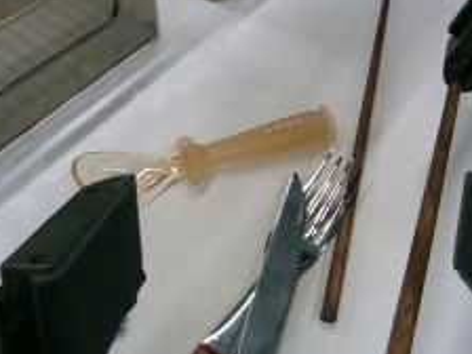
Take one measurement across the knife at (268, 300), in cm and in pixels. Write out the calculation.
True size ≈ 1.4 cm
Edge pixels: (255, 297), (287, 306)
Size in pixels = √((287 - 255)² + (306 - 297)²) = 33 px
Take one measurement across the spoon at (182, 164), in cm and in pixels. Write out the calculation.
True size ≈ 12.8 cm
Edge pixels: (78, 185), (333, 135)
Size in pixels = √((333 - 78)² + (185 - 135)²) = 260 px
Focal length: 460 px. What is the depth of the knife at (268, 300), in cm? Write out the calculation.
Depth = focal length · true size / size in pixels = 460 · 1.4 / 33 = 19.5 cm
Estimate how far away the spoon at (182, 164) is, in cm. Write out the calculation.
Depth = focal length · true size / size in pixels = 460 · 12.8 / 260 = 22.6 cm
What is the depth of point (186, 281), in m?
0.196
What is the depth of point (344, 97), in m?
0.268
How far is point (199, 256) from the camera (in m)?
0.203
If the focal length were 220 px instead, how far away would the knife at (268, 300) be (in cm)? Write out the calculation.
Depth = focal length · true size / size in pixels = 220 · 1.4 / 33 = 9.3 cm
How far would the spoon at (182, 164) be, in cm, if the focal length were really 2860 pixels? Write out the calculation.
Depth = focal length · true size / size in pixels = 2860 · 12.8 / 260 = 140.8 cm
